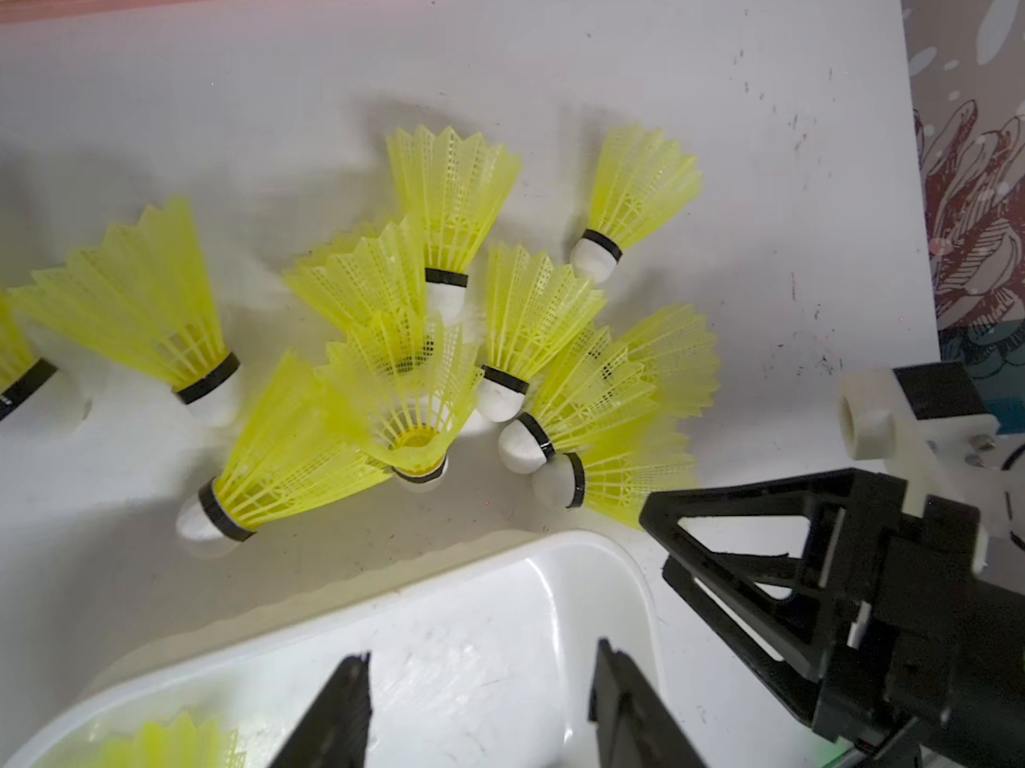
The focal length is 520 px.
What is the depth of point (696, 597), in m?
0.23
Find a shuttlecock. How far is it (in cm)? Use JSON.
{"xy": [647, 181], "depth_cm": 27.9}
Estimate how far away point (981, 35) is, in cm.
52.0
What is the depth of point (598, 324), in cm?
31.4
